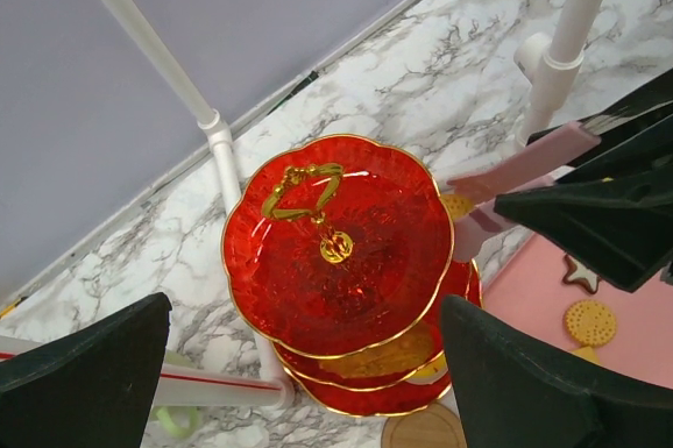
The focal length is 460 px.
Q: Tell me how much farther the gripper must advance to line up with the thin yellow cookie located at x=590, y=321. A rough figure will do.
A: 161 mm
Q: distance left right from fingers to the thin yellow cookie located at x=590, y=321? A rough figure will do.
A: 285 mm right
